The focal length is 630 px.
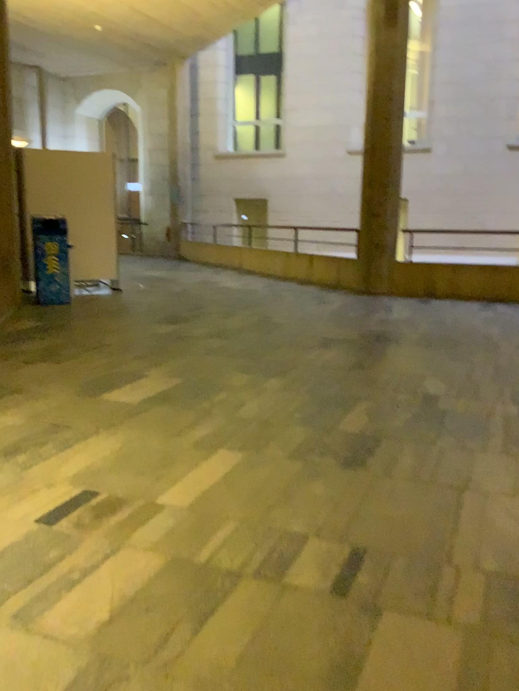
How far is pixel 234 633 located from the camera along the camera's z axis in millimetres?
1651

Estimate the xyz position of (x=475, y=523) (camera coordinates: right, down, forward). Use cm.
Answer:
(76, 63, 224)

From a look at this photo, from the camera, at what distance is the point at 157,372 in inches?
168

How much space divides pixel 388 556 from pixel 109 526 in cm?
94

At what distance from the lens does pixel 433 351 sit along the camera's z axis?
4908mm

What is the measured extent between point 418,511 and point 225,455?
90 centimetres

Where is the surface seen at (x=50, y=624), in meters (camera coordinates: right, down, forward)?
(-0.55, 0.74, 1.68)

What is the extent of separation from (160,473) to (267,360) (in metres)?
2.08

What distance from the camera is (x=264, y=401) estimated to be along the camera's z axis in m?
3.63

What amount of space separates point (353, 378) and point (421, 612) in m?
2.45

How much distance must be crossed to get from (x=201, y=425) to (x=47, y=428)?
30.4 inches

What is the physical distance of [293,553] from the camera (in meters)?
2.05

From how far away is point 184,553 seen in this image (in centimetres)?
202

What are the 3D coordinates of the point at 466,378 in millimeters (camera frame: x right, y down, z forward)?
(1362, 216, 4154)

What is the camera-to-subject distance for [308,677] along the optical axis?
1503mm

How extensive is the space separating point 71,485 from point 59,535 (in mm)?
401

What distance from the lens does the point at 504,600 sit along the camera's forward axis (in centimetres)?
180

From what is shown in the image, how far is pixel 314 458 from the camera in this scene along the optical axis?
9.24 feet
